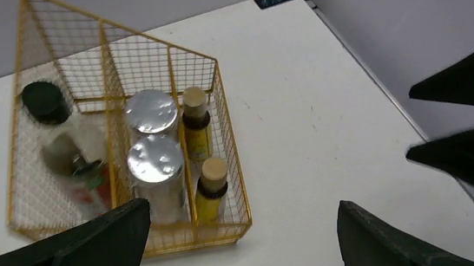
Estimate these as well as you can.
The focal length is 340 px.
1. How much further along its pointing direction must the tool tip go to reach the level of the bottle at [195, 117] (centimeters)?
22.9
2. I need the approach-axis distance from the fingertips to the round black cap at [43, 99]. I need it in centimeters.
11.8
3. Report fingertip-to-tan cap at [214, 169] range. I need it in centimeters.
21.7
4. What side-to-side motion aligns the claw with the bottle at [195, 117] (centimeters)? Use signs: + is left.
+6.7
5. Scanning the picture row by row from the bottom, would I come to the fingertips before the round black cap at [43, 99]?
yes
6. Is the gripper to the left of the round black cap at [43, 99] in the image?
no
